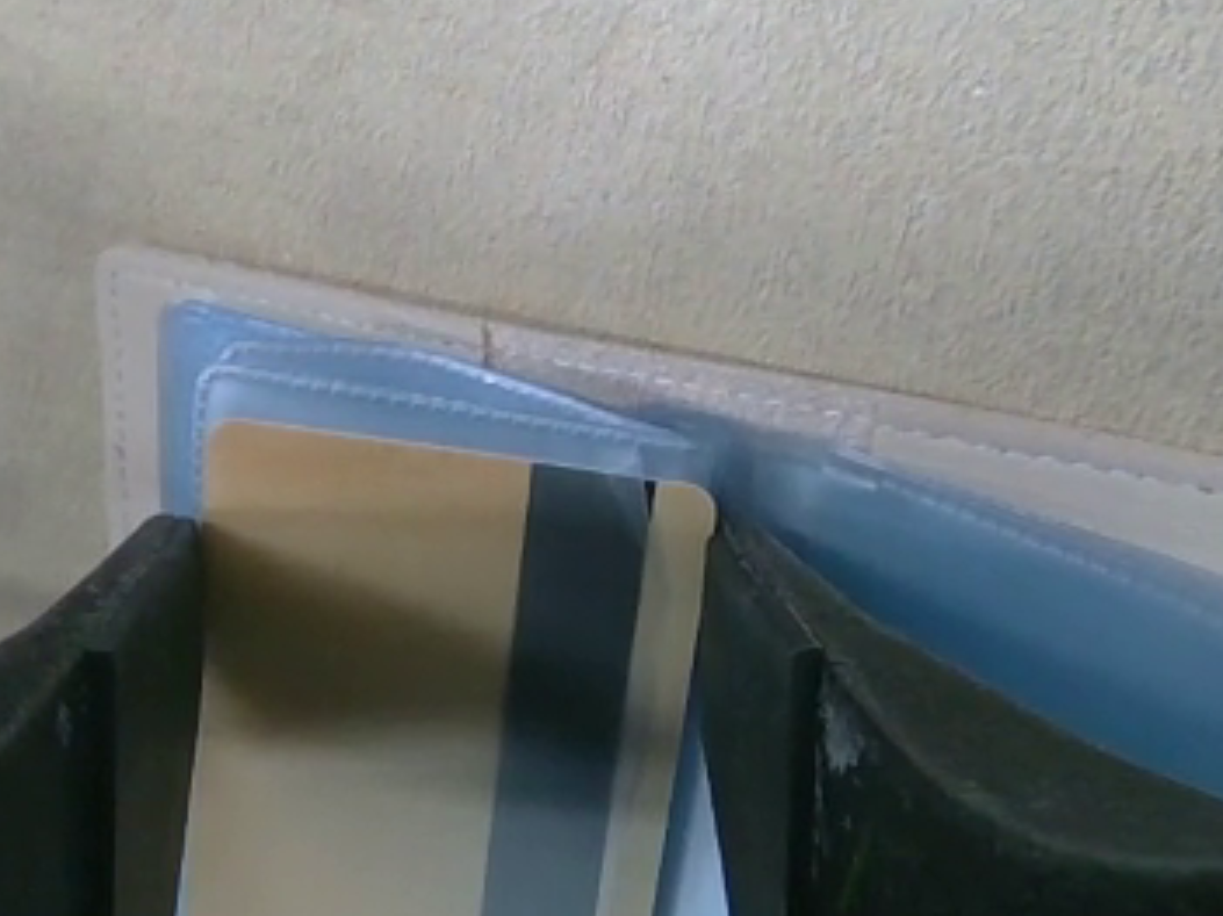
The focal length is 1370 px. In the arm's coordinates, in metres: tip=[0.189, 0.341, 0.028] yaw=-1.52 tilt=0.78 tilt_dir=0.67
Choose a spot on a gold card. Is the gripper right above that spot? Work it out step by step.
Gold card: at (451, 635)
Going straight down, the gripper lands at: (458, 547)
Offset right in the image ≈ 0.003 m
Offset up in the image ≈ -0.007 m
Image right, in the arm's axes = (cos(yaw), sin(yaw)) = (cos(-1.52), sin(-1.52)) = (0.051, -0.999)
Image up, in the arm's axes = (-sin(yaw), cos(yaw)) = (0.999, 0.051)
Move = offset right * image right + offset up * image up = 0.003 * (0.051, -0.999) + (-0.007) * (0.999, 0.051) = (-0.007, -0.003) m
Goal = tip + move = (0.189, 0.341) + (-0.007, -0.003) = (0.182, 0.338) m
Length of the move = sqrt((-0.007)^2 + (-0.003)^2) = 0.008 m
Lined up (within 0.02 m)? 0.008 < 0.02, so yes
